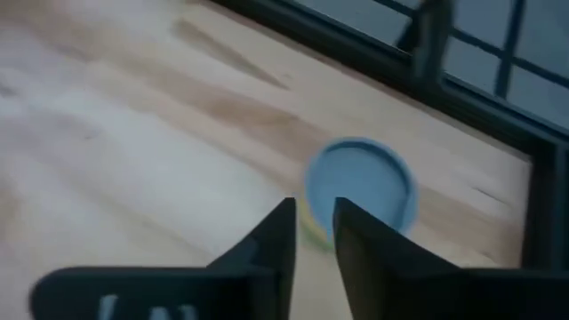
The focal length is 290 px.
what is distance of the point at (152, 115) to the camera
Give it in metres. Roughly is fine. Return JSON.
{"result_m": 0.21}

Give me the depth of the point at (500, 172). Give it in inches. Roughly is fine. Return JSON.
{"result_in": 9}

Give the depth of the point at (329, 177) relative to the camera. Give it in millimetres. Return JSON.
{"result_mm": 203}

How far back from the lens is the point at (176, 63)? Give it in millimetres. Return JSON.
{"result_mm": 239}

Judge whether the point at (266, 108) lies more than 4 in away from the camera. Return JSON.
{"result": true}

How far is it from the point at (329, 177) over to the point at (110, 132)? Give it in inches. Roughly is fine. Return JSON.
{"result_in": 6}

